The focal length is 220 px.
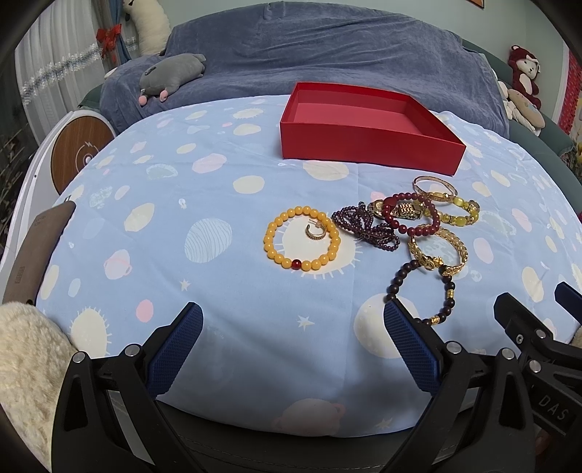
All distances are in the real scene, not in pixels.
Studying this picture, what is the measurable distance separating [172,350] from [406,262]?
172 mm

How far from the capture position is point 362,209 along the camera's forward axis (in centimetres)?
20.1

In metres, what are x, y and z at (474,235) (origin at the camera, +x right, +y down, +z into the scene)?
(0.194, -0.001, 0.178)

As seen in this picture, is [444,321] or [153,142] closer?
[444,321]

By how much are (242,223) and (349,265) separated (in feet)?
0.329

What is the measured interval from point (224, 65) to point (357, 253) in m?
1.432

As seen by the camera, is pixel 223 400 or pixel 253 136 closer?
pixel 223 400

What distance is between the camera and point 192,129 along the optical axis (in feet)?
1.181

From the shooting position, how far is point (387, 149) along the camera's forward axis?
236 mm

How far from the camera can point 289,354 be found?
0.126m

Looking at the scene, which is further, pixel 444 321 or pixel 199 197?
pixel 199 197

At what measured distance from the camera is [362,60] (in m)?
0.897

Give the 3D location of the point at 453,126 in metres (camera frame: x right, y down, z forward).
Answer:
(0.372, -0.253, 0.368)

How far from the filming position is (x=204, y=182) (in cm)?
24.3

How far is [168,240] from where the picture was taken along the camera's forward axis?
189mm

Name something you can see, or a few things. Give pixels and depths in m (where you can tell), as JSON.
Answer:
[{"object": "purple bead strand", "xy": [366, 227]}, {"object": "dark red bead bracelet", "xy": [411, 215]}, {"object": "blue-covered sofa", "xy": [327, 55], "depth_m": 0.920}, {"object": "orange bead bracelet", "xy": [302, 238]}, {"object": "fluffy cream fabric", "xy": [22, 364]}, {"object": "empty red box", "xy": [367, 124]}]

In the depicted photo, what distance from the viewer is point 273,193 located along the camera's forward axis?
0.735 feet

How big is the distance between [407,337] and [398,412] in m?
0.067
